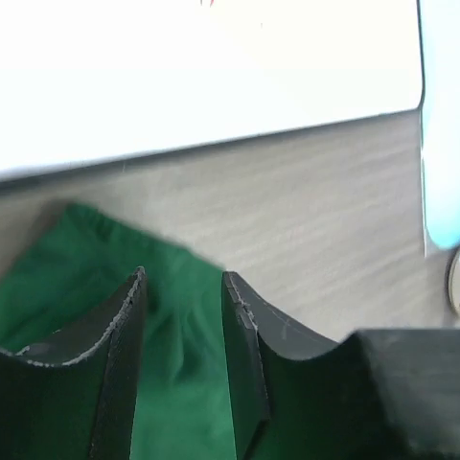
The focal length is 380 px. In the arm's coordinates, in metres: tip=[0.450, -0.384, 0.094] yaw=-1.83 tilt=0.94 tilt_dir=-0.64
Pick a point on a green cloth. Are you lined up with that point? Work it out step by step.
Green cloth: pixel (182, 412)
Going straight down, the gripper lands at: (133, 261)
Offset right in the image ≈ 0.028 m
Offset up in the image ≈ -0.091 m
Image right, in the arm's axes = (cos(yaw), sin(yaw)) = (cos(-1.83), sin(-1.83)) = (-0.256, -0.967)
Image up, in the arm's axes = (-sin(yaw), cos(yaw)) = (0.967, -0.256)
Move = offset right * image right + offset up * image up = 0.028 * (-0.256, -0.967) + (-0.091) * (0.967, -0.256) = (-0.095, -0.004) m
Goal = tip + move = (0.450, -0.384) + (-0.095, -0.004) = (0.355, -0.388) m
Distance to move = sqrt((-0.095)^2 + (-0.004)^2) = 0.095 m
Lined up (within 0.02 m)? 0.095 >= 0.02, so no
